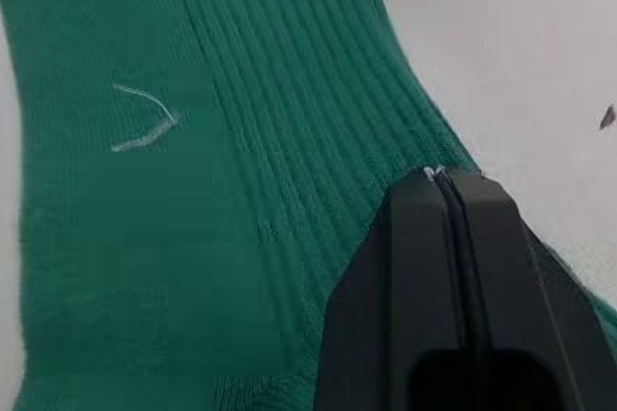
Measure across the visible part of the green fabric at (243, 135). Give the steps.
True size ≈ 9.0 cm
Endpoints: (24, 143), (448, 128)
Size in the image = √((448 − 24)² + (143 − 128)²) = 424 px
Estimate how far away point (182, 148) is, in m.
0.11
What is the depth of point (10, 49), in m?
0.13
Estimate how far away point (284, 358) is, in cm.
8.8
